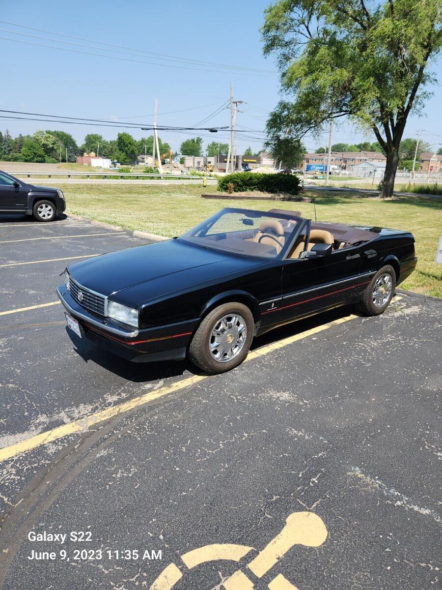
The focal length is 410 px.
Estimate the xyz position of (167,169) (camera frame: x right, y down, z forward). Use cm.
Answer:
(-913, -2131, 6969)

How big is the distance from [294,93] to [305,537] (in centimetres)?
2619

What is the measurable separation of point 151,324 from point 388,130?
26.9 meters

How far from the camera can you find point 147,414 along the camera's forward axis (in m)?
3.20

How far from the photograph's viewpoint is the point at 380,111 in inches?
907

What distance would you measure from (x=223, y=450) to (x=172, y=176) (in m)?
43.7

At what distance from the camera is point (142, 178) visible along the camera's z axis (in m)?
41.5

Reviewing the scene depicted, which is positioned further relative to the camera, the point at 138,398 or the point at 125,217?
the point at 125,217

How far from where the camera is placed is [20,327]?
4824 millimetres

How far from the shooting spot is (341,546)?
83.4 inches

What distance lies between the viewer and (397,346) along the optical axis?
4629mm

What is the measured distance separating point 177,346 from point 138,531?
4.95 ft

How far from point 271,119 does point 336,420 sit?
86.0ft

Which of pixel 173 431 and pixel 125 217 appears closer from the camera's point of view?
pixel 173 431

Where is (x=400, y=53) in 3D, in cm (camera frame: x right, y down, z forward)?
(974, -1311, 2233)

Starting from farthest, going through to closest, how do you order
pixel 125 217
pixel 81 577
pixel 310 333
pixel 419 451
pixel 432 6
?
pixel 432 6 > pixel 125 217 > pixel 310 333 > pixel 419 451 > pixel 81 577

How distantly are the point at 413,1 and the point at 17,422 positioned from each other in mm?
26415

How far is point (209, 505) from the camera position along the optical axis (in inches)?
92.7

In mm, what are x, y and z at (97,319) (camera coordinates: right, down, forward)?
(-1042, 210, 3475)

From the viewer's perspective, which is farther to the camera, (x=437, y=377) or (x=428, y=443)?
(x=437, y=377)

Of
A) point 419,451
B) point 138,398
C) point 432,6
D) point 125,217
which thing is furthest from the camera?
point 432,6

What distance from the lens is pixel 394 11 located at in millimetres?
21703

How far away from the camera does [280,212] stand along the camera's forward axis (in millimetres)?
4727
